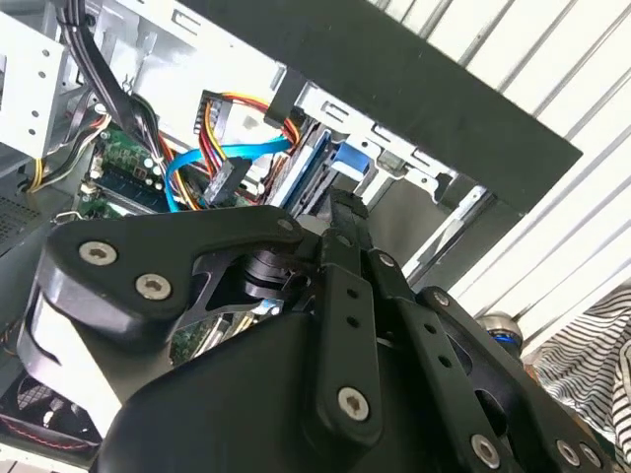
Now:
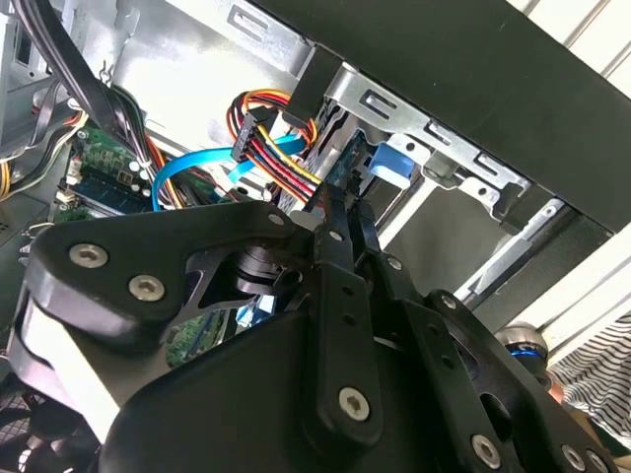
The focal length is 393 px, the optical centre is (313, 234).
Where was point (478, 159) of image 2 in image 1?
[414, 154]
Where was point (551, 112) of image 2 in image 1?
[464, 118]
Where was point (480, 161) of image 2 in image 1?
[416, 155]
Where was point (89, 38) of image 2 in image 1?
[114, 56]
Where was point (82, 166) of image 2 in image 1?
[103, 162]
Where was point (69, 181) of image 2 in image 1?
[92, 175]
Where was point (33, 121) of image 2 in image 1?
[66, 123]
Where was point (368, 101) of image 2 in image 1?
[327, 109]
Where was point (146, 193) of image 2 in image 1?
[158, 187]
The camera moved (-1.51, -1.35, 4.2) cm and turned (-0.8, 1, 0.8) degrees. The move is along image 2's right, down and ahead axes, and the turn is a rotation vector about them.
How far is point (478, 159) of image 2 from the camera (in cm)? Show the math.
Same point in image 1: (414, 154)
Lens distortion: small
Corrected for the turn = (414, 154) rotated by (0.8, -1, -0.8) degrees = (406, 147)
Shift in x = 406 - 478 = -72 px
Pixels from centre = 406 - 313 = 93 px
Depth = (focal length * move right - pixels from centre * move ahead) / shift = (393 * (-1.51) - 93 * 4.2) / (-72) = (-593.43 - 390.6) / (-72) = -984.03 / (-72) = 13.7 cm
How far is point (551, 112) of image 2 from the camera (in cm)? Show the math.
Same point in image 1: (464, 118)
Lens distortion: small
Corrected for the turn = (464, 118) rotated by (0.8, -1, -0.8) degrees = (455, 111)
Shift in x = 455 - 551 = -96 px
Pixels from centre = 455 - 313 = 142 px
Depth = (focal length * move right - pixels from centre * move ahead) / shift = (393 * (-1.51) - 142 * 4.2) / (-96) = (-593.43 - 596.4) / (-96) = -1189.83 / (-96) = 12.4 cm
